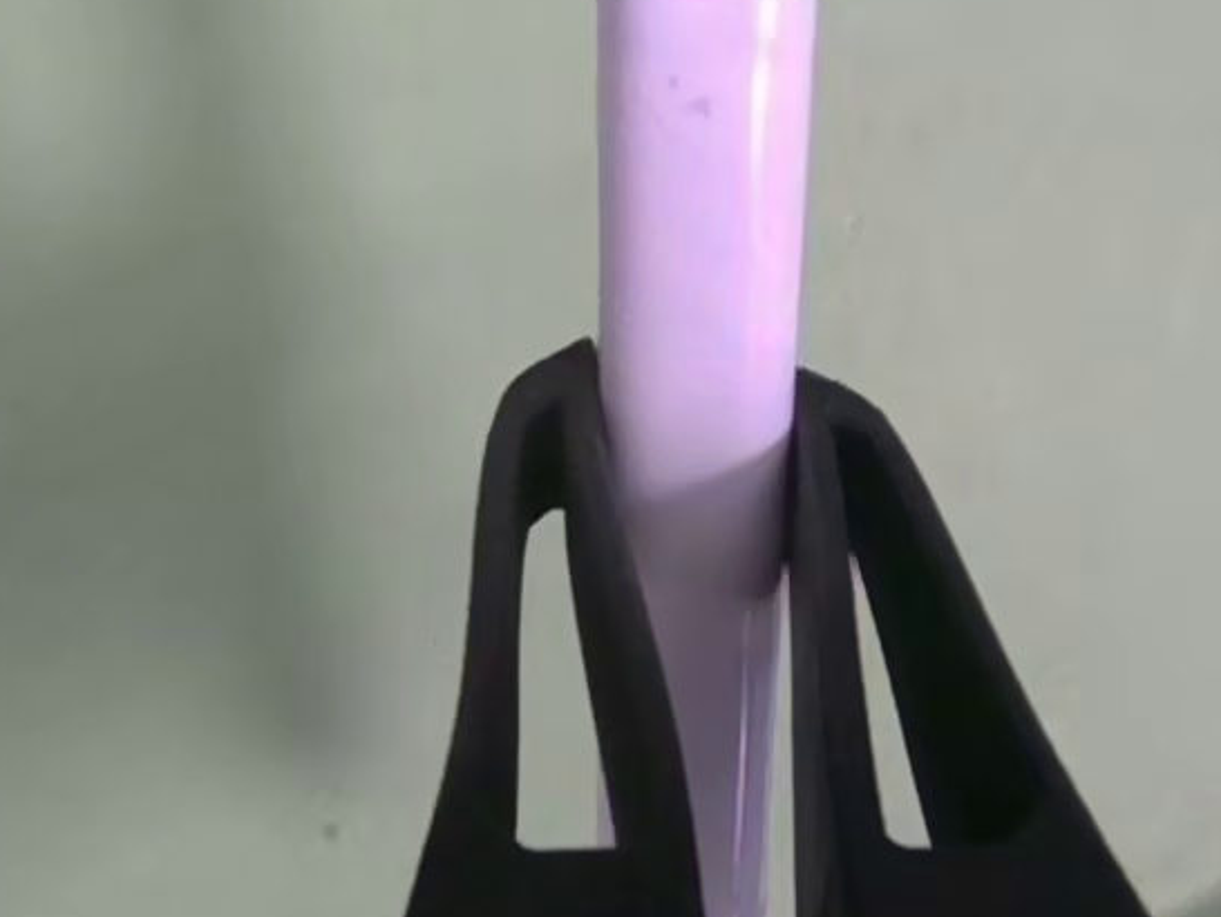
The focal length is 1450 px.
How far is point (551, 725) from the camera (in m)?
0.220
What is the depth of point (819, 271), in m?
0.214
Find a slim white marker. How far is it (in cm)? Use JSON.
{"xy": [705, 162], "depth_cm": 10.3}
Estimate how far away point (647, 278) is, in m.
0.106
